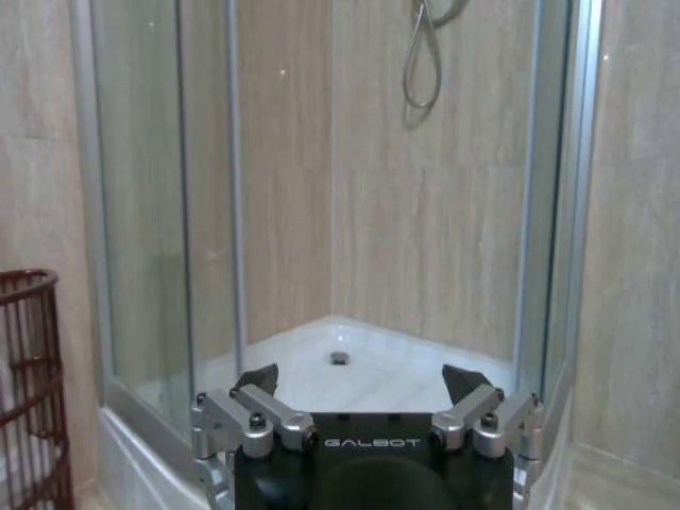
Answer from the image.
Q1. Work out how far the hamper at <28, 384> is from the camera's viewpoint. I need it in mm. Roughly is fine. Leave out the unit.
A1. 713

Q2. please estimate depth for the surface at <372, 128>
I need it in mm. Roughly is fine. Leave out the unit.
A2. 1318

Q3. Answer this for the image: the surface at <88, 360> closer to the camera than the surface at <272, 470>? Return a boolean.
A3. False

